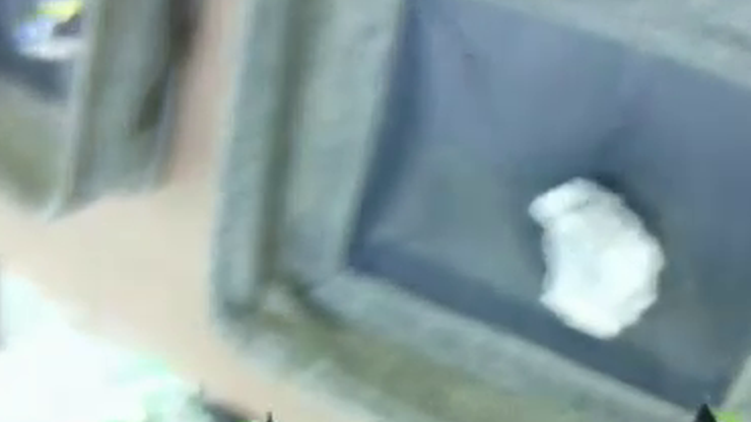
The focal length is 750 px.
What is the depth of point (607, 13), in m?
0.301
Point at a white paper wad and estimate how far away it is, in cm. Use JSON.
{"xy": [599, 258], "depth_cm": 32.7}
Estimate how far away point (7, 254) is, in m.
0.513
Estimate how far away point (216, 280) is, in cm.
33.9
